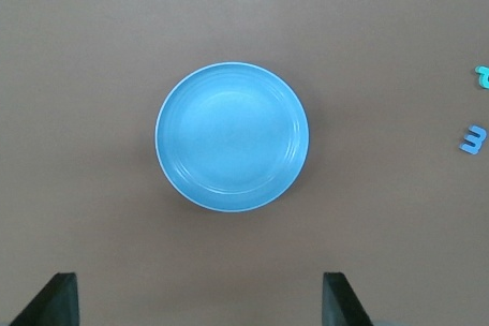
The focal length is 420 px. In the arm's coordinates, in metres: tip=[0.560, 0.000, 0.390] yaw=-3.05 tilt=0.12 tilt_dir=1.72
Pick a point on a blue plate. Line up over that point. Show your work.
Blue plate: pixel (232, 136)
Going straight down, the gripper lands at: (217, 110)
Offset right in the image ≈ 0.019 m
Offset up in the image ≈ -0.036 m
Image right, in the arm's axes = (cos(yaw), sin(yaw)) = (cos(-3.05), sin(-3.05)) = (-0.996, -0.091)
Image up, in the arm's axes = (-sin(yaw), cos(yaw)) = (0.091, -0.996)
Move = offset right × image right + offset up × image up = 0.019 × (-0.996, -0.091) + (-0.036) × (0.091, -0.996) = (-0.022, 0.034) m
New position = tip + move = (0.560, 0.000) + (-0.022, 0.034) = (0.538, 0.034) m
Length of the move = √((-0.022)² + 0.034²) = 0.040 m
Lined up to begin with (within 0.02 m)? 0.040 ≥ 0.02, so no
